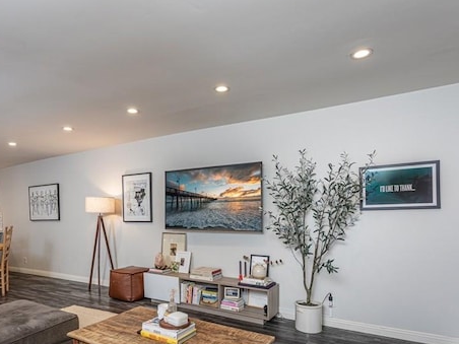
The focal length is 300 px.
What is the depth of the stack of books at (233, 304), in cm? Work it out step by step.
Edge pixels: (220, 305), (244, 306)
Physical span ≈ 28.7 cm
Span in the image = √((244 − 220)² + (306 − 305)²) = 24 px
Distance = focal length × physical span / span in the image = 300 × 28.7 / 24 = 358.8 cm
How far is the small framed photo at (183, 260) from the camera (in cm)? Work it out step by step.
Edge pixels: (183, 251), (183, 273)
Physical span ≈ 31.0 cm
Span in the image = 273 − 251 = 22 px
Distance = focal length × physical span / span in the image = 300 × 31.0 / 22 = 422.7 cm
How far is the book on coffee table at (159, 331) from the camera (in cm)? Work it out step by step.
Edge pixels: (141, 324), (194, 330)
Physical span ≈ 35.5 cm
Span in the image = √((194 − 141)² + (330 − 324)²) = 53 px
Distance = focal length × physical span / span in the image = 300 × 35.5 / 53 = 200.9 cm
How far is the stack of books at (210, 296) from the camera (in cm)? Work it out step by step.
Edge pixels: (209, 286), (209, 306)
Physical span ≈ 24.4 cm
Span in the image = 306 − 286 = 20 px
Distance = focal length × physical span / span in the image = 300 × 24.4 / 20 = 366.0 cm
